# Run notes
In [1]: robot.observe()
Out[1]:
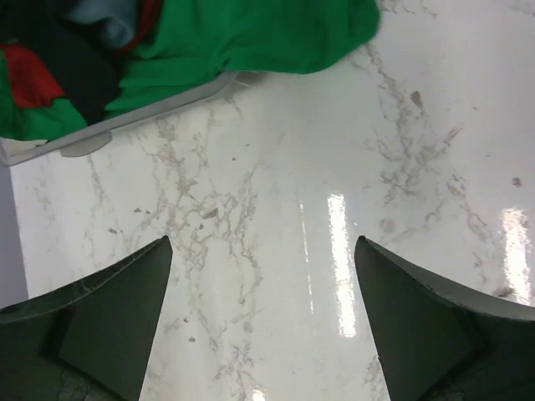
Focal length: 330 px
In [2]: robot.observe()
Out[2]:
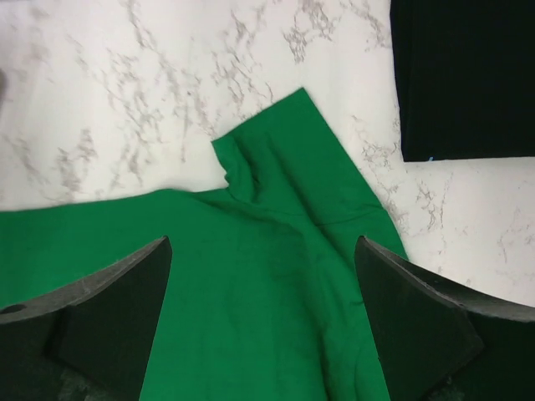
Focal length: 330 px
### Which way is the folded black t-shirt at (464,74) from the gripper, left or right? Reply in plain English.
Right.

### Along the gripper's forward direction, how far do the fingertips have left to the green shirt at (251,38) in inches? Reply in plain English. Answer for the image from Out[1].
About 5.8 inches along the axis.

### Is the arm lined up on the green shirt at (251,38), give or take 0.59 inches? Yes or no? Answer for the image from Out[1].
no

